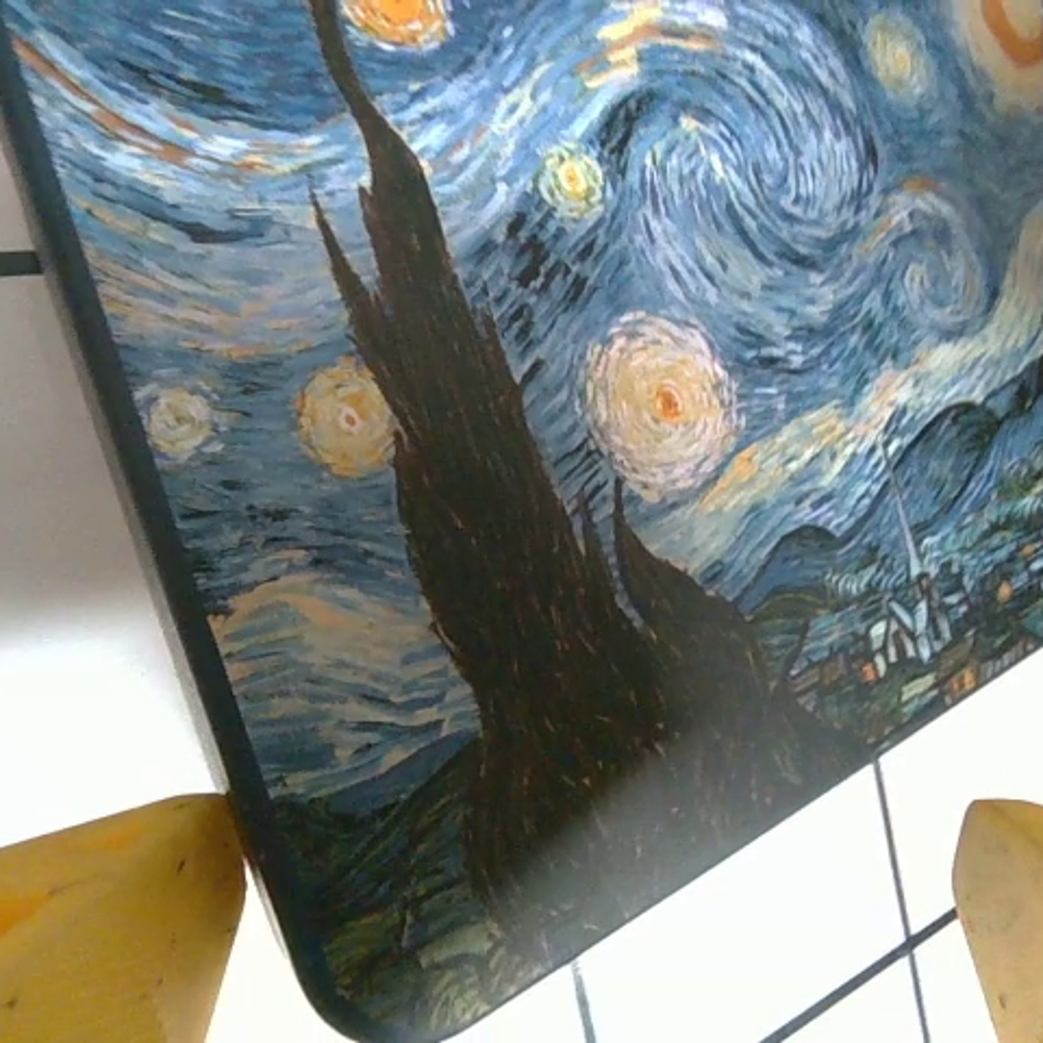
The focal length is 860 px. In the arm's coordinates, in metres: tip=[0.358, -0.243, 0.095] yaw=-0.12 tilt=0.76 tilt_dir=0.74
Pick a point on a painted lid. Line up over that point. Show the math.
Painted lid: at (618, 435)
Where the gripper would land: (567, 824)
Gap right in the image ~ 0.007 m
Gap up in the image ~ 0.046 m
Image right, in the arm's axes = (cos(yaw), sin(yaw)) = (cos(-0.12), sin(-0.12)) = (0.993, -0.120)
Image up, in the arm's axes = (-sin(yaw), cos(yaw)) = (0.120, 0.993)
Move = gap right * image right + gap up * image up = 0.007 * (0.993, -0.120) + 0.046 * (0.120, 0.993) = (0.012, 0.045) m
Target = tip + move = (0.358, -0.243) + (0.012, 0.045) = (0.370, -0.198) m
Distance to move = sqrt(0.012**2 + 0.045**2) = 0.047 m
Already lined up (within 0.02 m)? 0.047 >= 0.02, so no
